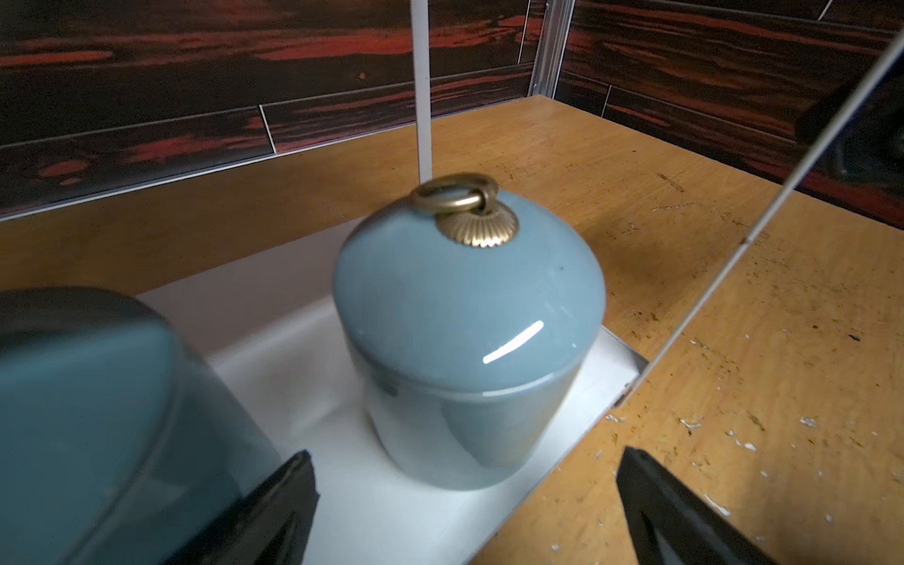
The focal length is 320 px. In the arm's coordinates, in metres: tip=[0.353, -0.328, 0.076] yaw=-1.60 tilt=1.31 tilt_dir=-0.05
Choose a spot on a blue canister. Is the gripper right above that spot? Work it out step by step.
Blue canister: at (469, 289)
Going straight down, the gripper lands at: (463, 465)
Offset right in the picture ≈ -0.002 m
Offset up in the picture ≈ 0.015 m
Picture right, in the arm's axes = (cos(yaw), sin(yaw)) = (cos(-1.60), sin(-1.60)) = (-0.029, -1.000)
Picture up, in the arm's axes = (-sin(yaw), cos(yaw)) = (1.000, -0.029)
Move = offset right × picture right + offset up × picture up = -0.002 × (-0.029, -1.000) + 0.015 × (1.000, -0.029) = (0.015, 0.002) m
Target = tip + move = (0.353, -0.328) + (0.015, 0.002) = (0.368, -0.326) m
Distance to move = √(0.015² + 0.002²) = 0.015 m
Lined up (within 0.02 m)? 0.015 < 0.02, so yes
